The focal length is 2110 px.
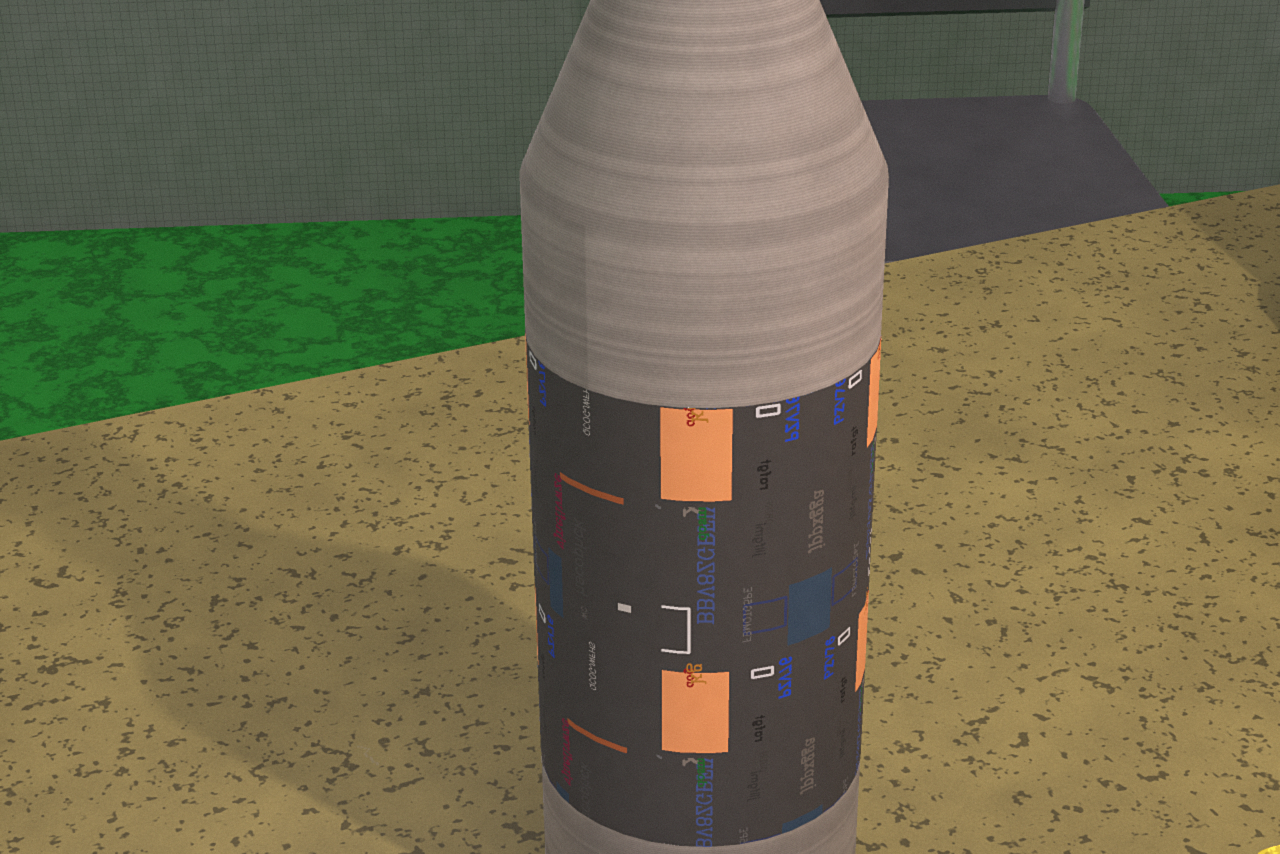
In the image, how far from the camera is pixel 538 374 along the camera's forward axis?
44.1cm

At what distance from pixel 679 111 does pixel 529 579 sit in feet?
0.89

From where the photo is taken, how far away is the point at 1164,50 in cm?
304.8

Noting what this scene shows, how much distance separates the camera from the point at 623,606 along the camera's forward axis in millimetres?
446

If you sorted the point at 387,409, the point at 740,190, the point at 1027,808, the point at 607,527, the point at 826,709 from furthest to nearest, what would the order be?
the point at 387,409 > the point at 1027,808 > the point at 826,709 > the point at 607,527 > the point at 740,190

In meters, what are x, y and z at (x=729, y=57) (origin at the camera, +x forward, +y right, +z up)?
(0.400, 0.017, 0.070)

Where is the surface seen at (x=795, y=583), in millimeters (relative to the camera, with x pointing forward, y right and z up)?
(444, 33, -33)

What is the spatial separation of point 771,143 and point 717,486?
7.1 cm

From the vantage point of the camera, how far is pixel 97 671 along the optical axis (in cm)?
60.4

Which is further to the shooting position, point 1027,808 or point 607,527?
point 1027,808

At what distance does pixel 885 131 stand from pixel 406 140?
1131mm

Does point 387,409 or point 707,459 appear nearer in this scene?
point 707,459

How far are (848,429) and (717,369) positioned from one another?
0.04 m

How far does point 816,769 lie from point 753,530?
69mm

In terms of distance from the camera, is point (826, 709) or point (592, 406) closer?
point (592, 406)

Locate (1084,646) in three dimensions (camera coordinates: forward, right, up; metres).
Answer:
(0.611, 0.128, -0.063)

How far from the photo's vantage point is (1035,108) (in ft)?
6.97

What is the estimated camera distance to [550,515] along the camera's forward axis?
45.3 centimetres

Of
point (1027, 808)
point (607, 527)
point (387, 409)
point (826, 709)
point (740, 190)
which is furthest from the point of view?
point (387, 409)

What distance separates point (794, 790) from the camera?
470mm

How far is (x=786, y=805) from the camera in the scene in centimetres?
47.1

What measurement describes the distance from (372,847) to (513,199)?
2595 mm

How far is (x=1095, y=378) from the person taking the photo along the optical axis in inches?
30.04
